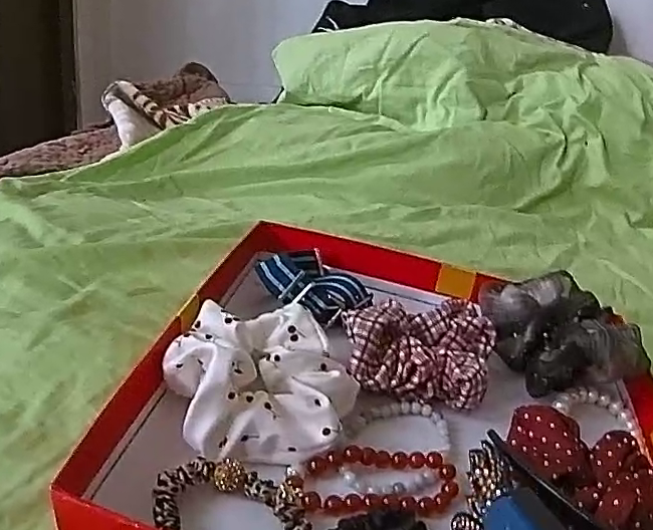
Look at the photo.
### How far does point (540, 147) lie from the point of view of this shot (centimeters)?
65.6cm.

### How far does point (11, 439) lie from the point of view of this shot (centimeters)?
24.0cm.

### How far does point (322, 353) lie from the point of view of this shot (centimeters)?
28.9cm.

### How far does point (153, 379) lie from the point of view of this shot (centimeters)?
27.2cm.

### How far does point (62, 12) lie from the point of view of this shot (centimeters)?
105.4cm.

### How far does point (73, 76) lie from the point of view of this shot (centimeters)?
112.2cm.

